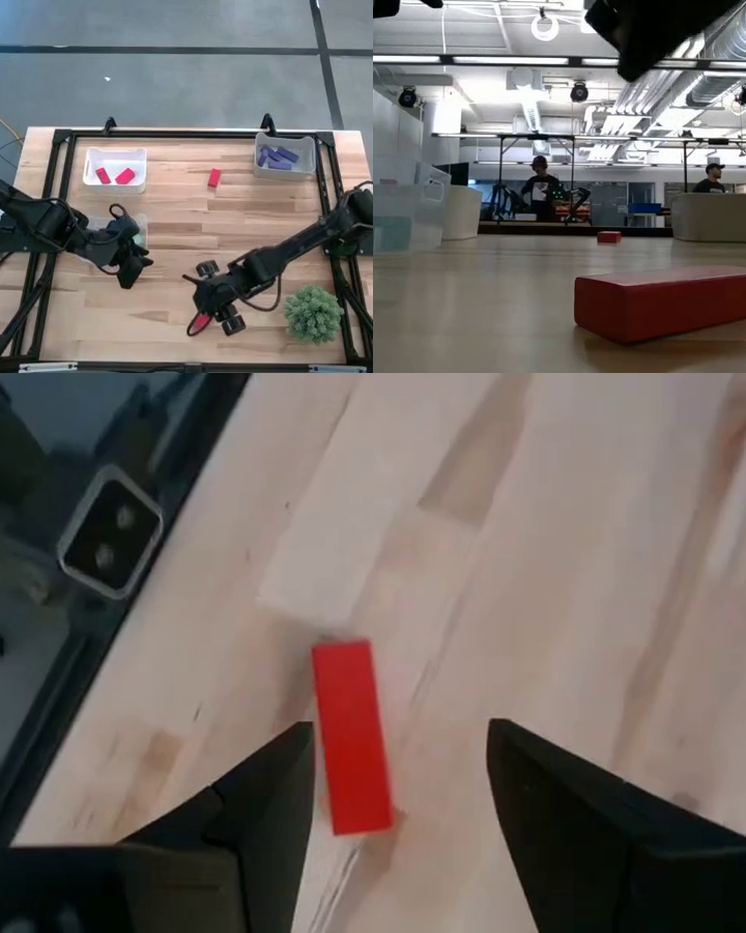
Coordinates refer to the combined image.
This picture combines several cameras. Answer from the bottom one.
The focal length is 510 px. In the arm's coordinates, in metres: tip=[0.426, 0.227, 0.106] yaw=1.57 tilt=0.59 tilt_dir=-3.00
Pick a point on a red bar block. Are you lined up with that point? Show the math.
Red bar block: at (353, 736)
Spot straight below the gripper: (407, 754)
Gap right in the picture: about -0.021 m
Gap up in the picture: about 0.007 m
Picture right, in the arm's axes = (cos(yaw), sin(yaw)) = (cos(1.57), sin(1.57)) = (0.001, 1.000)
Picture up, in the arm's axes = (-sin(yaw), cos(yaw)) = (-1.000, 0.001)
Move = gap right * picture right + gap up * picture up = -0.021 * (0.001, 1.000) + 0.007 * (-1.000, 0.001) = (-0.007, -0.021) m
New position = tip + move = (0.426, 0.227) + (-0.007, -0.021) = (0.419, 0.206) m
Distance to move = sqrt((-0.007)^2 + (-0.021)^2) = 0.022 m
Lined up (within 0.02 m)? 0.022 >= 0.02, so no
